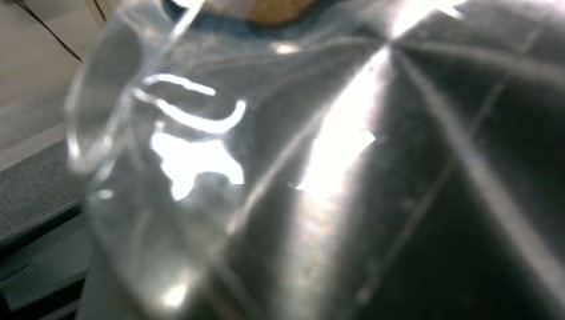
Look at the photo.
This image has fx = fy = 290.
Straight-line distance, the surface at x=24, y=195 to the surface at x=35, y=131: 0.35 meters.
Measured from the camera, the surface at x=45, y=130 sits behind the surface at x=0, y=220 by 0.26 meters.
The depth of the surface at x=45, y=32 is 1.33 meters.
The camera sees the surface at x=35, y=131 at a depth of 1.36 meters.
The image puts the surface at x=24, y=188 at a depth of 1.20 meters.
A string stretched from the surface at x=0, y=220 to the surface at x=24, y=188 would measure 0.14 meters.
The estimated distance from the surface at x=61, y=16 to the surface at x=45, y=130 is 0.53 meters.
